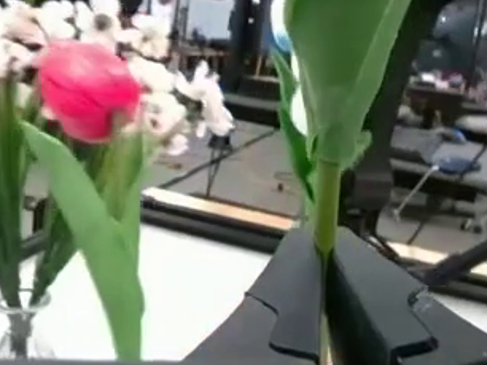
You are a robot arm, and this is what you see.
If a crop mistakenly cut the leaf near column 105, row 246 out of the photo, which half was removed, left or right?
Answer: Left.
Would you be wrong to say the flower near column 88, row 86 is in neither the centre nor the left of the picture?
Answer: Yes.
